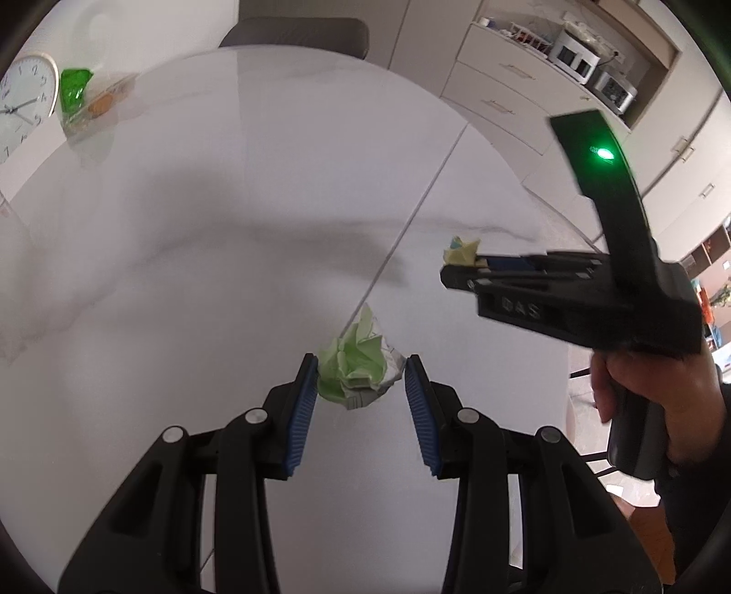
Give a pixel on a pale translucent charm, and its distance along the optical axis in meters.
This photo doesn't show any pale translucent charm.
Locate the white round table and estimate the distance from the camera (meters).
(228, 228), 0.218 metres
